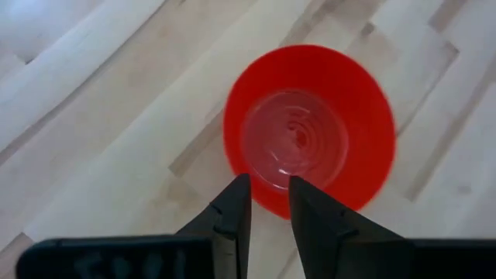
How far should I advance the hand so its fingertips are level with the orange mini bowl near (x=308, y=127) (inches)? 4 inches
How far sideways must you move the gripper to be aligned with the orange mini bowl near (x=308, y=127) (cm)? 4 centimetres to the right
